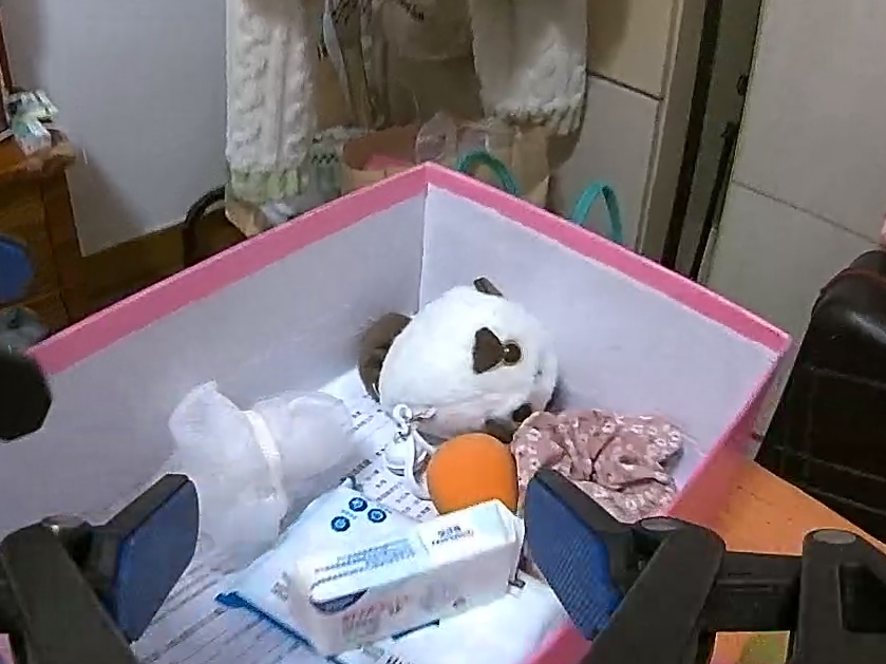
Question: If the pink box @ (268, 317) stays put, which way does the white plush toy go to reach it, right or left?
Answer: left

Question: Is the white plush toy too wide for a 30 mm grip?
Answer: yes

